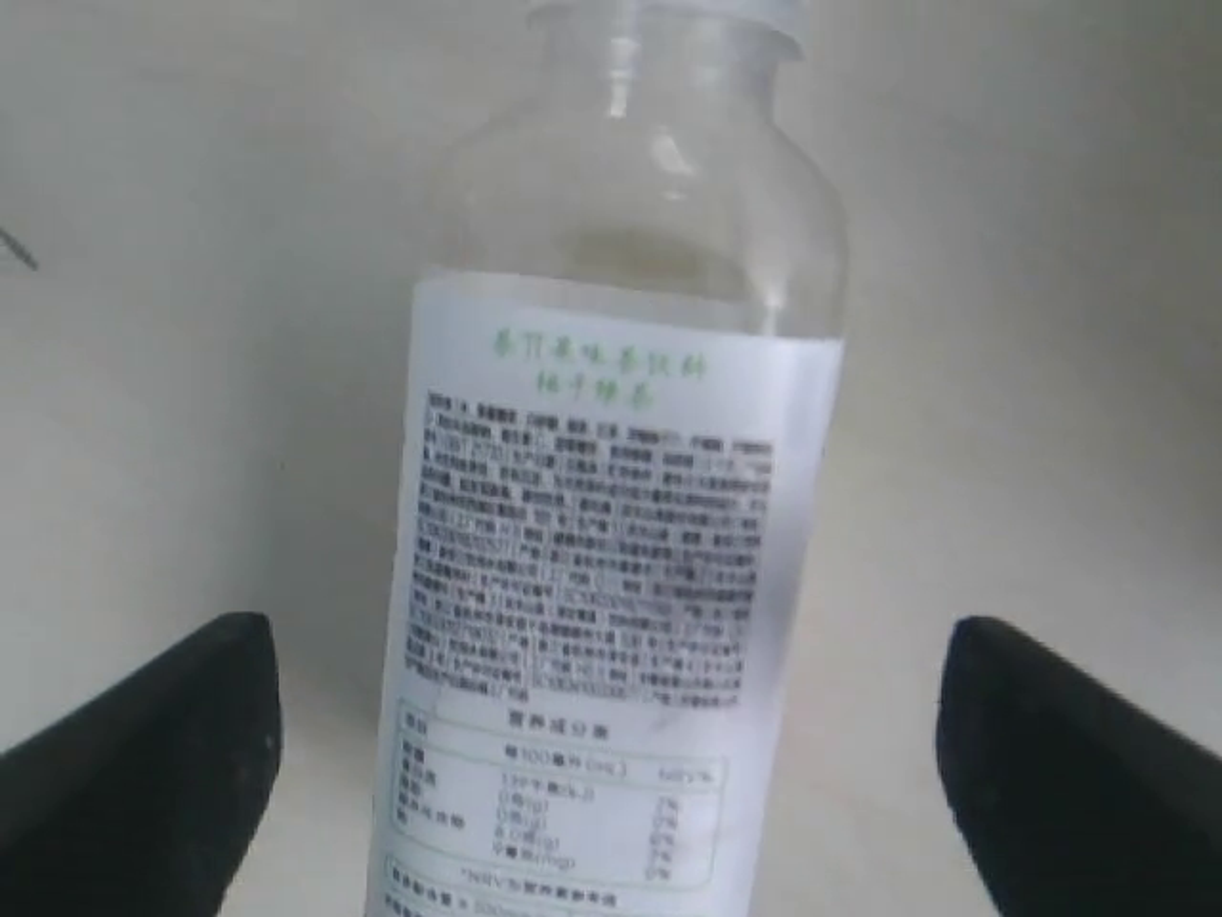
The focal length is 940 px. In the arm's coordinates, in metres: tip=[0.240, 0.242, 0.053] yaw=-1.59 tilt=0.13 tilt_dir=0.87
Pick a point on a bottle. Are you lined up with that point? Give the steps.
Bottle: at (646, 478)
Spot straight below the gripper: (604, 673)
Offset right in the picture ≈ 0.004 m
Offset up in the picture ≈ 0.026 m
Picture right, in the arm's axes = (cos(yaw), sin(yaw)) = (cos(-1.59), sin(-1.59)) = (-0.019, -1.000)
Picture up, in the arm's axes = (-sin(yaw), cos(yaw)) = (1.000, -0.019)
Move = offset right · picture right + offset up · picture up = 0.004 · (-0.019, -1.000) + 0.026 · (1.000, -0.019) = (0.026, -0.004) m
New position = tip + move = (0.240, 0.242) + (0.026, -0.004) = (0.266, 0.238) m
Distance to move = √(0.026² + (-0.004)²) = 0.026 m
Lined up (within 0.02 m)? 0.026 ≥ 0.02, so no
